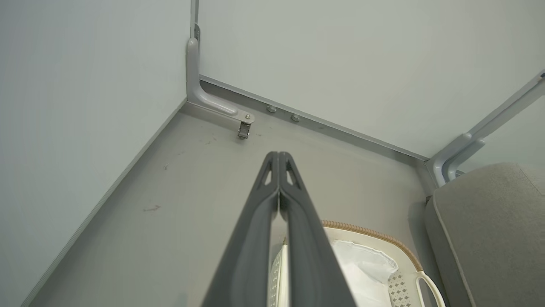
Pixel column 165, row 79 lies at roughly forty-six centimetres from the camera.
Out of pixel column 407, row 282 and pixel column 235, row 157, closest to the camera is pixel column 407, row 282.
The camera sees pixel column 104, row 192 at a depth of thirty-eight centimetres.
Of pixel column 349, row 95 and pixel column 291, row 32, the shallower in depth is pixel column 291, row 32.
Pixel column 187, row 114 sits sixty-eight centimetres from the camera.
